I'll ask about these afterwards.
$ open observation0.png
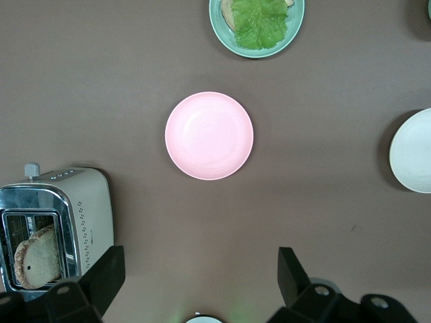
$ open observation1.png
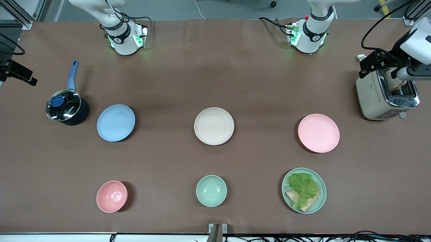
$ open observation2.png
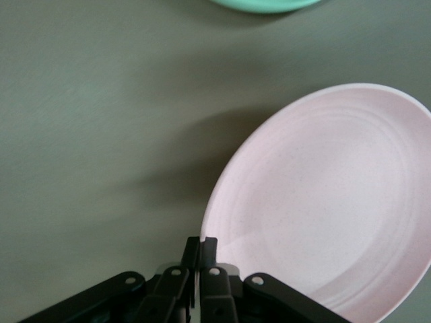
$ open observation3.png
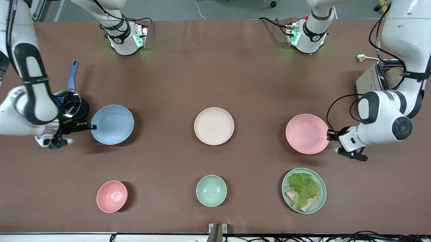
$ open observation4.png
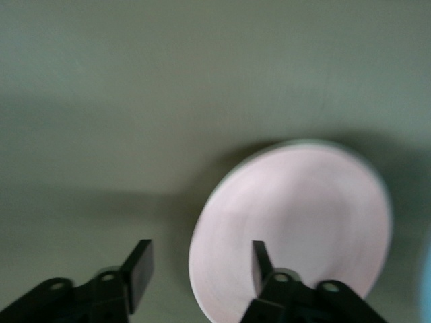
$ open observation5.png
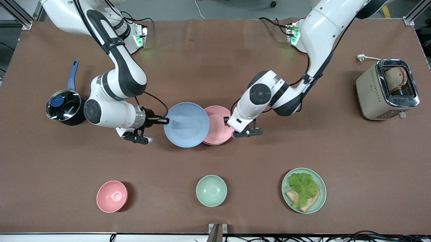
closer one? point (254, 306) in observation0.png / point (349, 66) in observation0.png point (349, 66) in observation0.png
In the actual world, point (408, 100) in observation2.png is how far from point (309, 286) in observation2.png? ~14.6 cm
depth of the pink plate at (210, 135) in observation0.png ~60.9 cm
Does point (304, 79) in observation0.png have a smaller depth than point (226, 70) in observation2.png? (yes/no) no
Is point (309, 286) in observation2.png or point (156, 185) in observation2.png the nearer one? point (309, 286) in observation2.png
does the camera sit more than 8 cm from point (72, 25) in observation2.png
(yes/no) yes
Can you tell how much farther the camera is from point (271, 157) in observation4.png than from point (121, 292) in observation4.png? ~10.7 cm
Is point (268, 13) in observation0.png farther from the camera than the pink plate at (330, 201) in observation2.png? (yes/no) yes
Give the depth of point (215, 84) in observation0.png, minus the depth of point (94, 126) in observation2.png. 38.3 cm
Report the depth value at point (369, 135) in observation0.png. ~60.4 cm
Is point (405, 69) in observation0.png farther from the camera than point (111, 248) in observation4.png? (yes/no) yes
